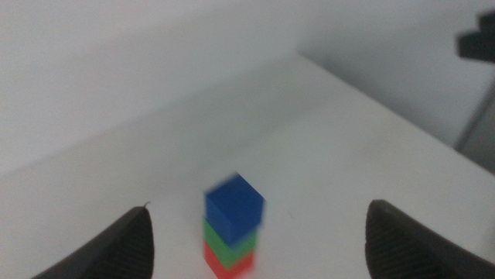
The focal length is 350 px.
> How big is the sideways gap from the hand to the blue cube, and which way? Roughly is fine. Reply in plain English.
Just about 19 millimetres left.
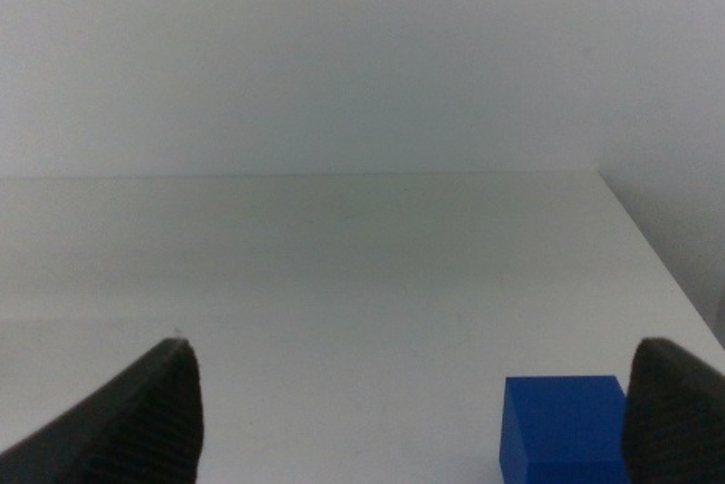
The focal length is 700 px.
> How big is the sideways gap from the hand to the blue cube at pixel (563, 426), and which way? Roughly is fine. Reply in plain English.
Just about 69 millimetres right.
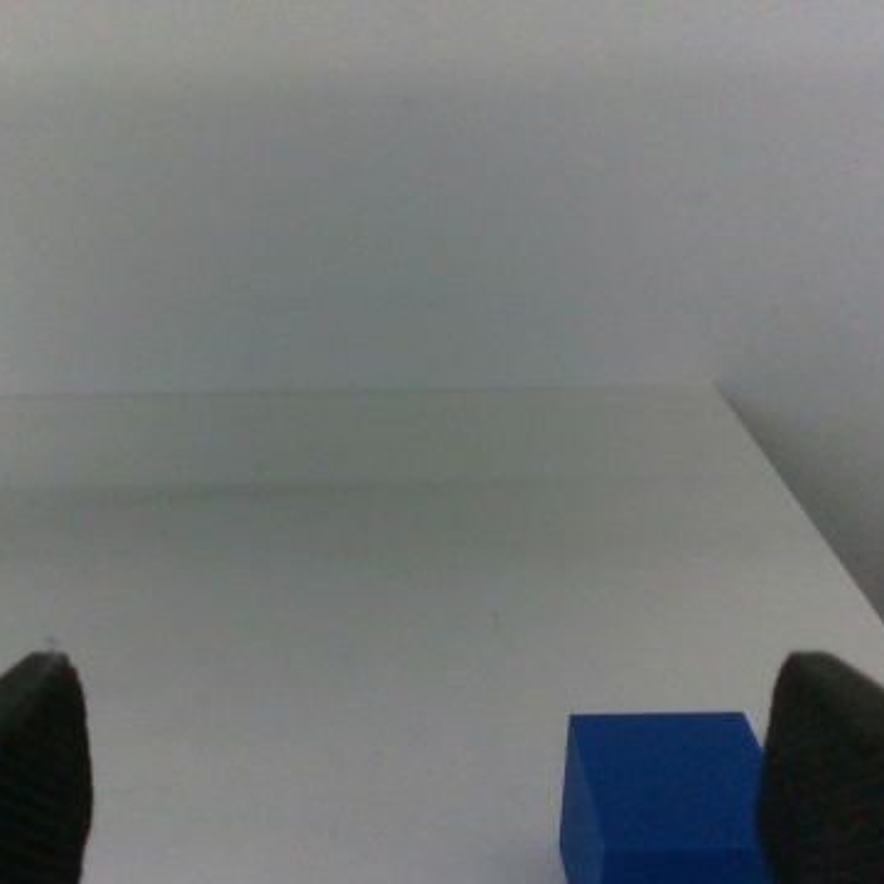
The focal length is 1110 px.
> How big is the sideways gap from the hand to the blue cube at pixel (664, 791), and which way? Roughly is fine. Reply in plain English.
Just about 69 millimetres right.
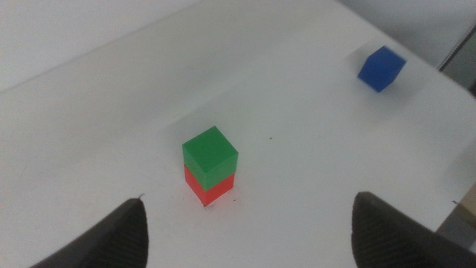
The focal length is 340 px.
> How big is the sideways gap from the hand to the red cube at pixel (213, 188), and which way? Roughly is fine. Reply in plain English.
Just about 36 millimetres left.
